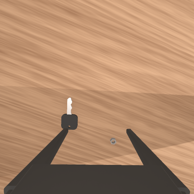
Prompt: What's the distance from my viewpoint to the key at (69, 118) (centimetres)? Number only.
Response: 18.3

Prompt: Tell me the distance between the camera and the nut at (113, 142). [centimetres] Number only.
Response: 19.5

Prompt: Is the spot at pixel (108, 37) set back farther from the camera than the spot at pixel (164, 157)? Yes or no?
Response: No.

